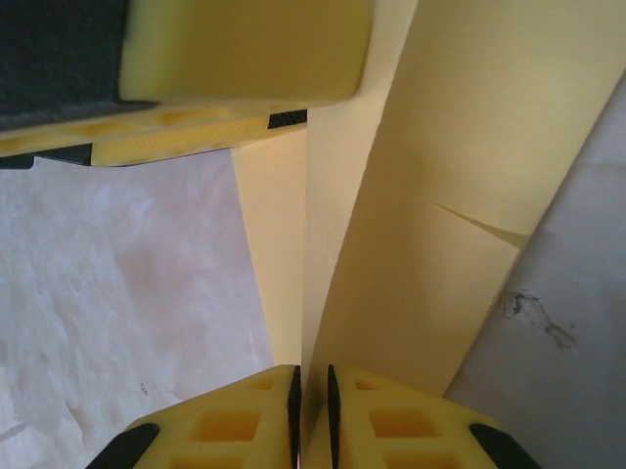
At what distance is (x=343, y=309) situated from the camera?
0.274 feet

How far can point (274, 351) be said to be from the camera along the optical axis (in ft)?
0.36

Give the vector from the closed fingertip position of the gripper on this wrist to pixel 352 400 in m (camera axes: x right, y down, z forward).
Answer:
(0.007, -0.005, -0.022)

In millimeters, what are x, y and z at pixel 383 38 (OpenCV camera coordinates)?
(12, -34, 65)

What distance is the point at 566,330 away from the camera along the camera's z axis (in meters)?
0.07

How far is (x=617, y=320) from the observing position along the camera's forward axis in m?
0.07

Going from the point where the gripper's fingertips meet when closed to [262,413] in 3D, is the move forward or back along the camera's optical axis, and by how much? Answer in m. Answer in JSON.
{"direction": "back", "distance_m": 0.026}

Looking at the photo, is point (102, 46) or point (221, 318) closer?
point (102, 46)

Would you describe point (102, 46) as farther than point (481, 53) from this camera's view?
No

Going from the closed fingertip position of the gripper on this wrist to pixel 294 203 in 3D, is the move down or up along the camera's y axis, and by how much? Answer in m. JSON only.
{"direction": "up", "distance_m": 0.045}

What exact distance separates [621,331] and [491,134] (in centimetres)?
4.2

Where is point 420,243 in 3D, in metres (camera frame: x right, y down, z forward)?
(0.023, 0.001, 0.082)

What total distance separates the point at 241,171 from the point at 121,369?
0.317 ft

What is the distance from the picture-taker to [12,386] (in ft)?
0.69

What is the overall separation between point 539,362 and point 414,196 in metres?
0.04

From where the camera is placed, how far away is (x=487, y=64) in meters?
0.07

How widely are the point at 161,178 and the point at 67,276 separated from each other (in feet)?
0.27

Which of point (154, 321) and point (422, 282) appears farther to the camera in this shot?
point (154, 321)

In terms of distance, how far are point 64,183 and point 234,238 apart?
0.12 m

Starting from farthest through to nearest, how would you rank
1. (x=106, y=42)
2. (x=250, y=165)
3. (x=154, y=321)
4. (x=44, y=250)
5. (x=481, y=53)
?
1. (x=44, y=250)
2. (x=154, y=321)
3. (x=250, y=165)
4. (x=481, y=53)
5. (x=106, y=42)

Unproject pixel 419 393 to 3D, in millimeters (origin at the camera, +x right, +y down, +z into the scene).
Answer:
(20, 30, 73)

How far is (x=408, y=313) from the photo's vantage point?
8.5 cm

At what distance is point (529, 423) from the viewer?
7.4 centimetres

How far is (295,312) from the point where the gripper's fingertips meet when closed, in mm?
20

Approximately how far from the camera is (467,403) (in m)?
0.08

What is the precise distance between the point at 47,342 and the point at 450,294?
19.6 centimetres

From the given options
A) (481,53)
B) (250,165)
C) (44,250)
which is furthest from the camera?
(44,250)
